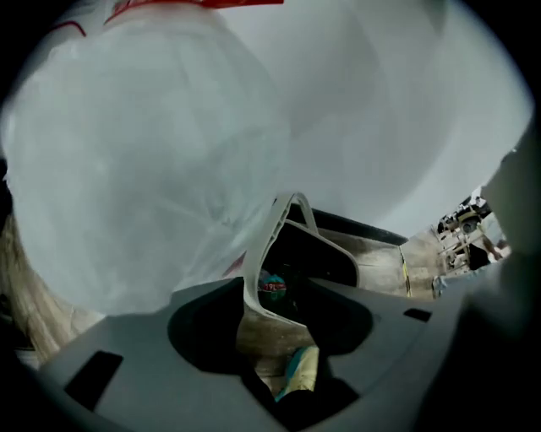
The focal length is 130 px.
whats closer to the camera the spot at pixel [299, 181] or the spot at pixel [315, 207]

That's the spot at pixel [299, 181].

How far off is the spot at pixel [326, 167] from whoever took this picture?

Somewhere near 0.294 m.

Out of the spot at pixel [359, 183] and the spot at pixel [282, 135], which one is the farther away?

The farther one is the spot at pixel [359, 183].

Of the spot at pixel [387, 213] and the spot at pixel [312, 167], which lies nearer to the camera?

The spot at pixel [312, 167] is nearer.

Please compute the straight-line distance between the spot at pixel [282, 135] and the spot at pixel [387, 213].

Somewhere around 0.500 m.

